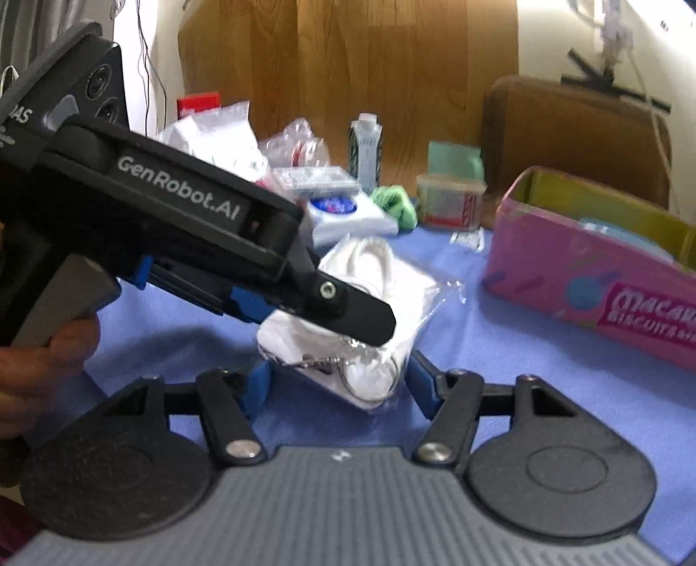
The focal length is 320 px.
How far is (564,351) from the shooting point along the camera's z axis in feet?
0.549

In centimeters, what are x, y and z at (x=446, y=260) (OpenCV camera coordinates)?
(9.7, -1.6, 27.2)

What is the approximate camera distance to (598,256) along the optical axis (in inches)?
6.04

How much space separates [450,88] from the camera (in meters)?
0.454

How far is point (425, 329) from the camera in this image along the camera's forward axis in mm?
192

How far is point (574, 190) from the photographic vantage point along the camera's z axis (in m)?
0.367

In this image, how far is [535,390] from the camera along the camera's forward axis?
75mm

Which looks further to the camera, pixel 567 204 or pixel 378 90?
pixel 378 90

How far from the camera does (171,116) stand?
29.96 inches

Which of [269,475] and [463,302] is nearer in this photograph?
[269,475]

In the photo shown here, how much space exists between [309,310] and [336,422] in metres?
0.064

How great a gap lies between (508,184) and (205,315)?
18.35 inches

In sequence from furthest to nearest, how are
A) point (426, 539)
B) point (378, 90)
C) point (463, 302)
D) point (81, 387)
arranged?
point (378, 90) > point (463, 302) > point (81, 387) > point (426, 539)

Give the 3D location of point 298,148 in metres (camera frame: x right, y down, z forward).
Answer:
(-0.064, -0.224, 0.528)

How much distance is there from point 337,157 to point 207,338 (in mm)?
506

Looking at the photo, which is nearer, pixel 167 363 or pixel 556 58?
pixel 167 363

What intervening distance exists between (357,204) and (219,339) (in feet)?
0.638

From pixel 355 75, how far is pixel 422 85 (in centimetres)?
12.7

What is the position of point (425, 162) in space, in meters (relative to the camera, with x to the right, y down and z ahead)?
(0.157, -0.204, 0.533)

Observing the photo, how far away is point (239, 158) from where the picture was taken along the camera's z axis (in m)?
0.391

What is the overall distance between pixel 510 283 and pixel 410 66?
1.476ft

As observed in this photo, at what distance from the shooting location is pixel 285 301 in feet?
0.353

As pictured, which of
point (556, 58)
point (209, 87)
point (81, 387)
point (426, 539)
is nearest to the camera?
point (426, 539)
